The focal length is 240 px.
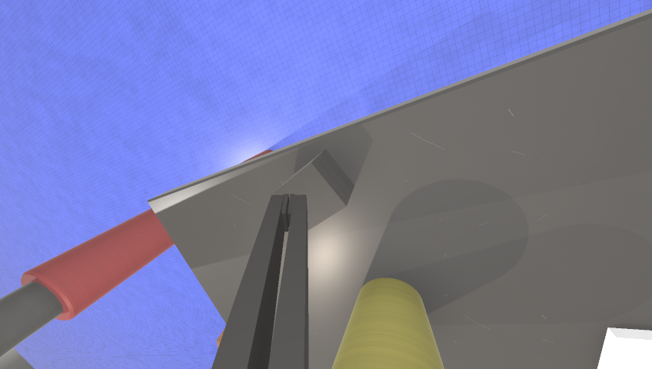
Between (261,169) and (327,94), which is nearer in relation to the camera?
(261,169)

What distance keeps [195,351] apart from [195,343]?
0.100 m

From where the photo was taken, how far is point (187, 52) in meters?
0.876

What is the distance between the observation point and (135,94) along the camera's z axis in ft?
3.289

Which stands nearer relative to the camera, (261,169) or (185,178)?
(261,169)

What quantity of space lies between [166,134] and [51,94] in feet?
2.068

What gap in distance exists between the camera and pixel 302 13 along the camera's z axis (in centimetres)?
73.6

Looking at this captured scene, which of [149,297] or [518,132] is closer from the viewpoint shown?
[518,132]

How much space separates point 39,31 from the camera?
1.007 metres

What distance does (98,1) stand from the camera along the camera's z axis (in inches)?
35.08

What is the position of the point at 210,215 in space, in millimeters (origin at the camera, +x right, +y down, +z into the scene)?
(-109, 29, 225)

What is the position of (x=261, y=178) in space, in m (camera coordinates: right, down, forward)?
(-0.053, -0.005, 0.195)

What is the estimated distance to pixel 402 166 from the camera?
0.162 metres

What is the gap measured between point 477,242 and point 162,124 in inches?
47.75

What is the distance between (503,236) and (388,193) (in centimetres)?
8.1

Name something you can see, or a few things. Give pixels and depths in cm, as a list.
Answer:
- tile (627,349): 16.2 cm
- block (320,187): 14.6 cm
- cup (388,330): 14.9 cm

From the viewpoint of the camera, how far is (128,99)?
1021 mm

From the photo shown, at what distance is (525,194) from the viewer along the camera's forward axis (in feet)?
0.491
